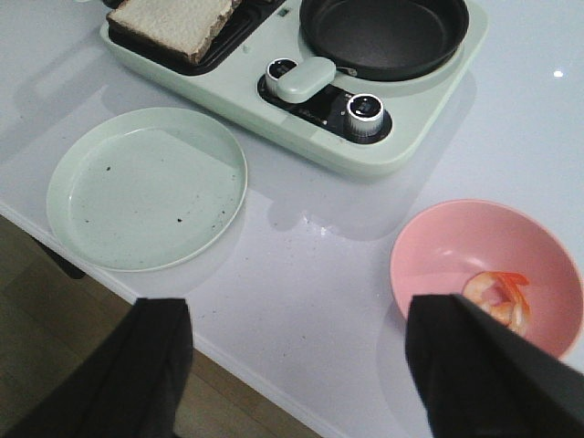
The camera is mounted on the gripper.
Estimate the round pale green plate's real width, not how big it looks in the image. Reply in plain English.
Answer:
Best guess: 18.3 cm.
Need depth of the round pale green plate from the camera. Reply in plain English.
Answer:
I'd say 43.7 cm.
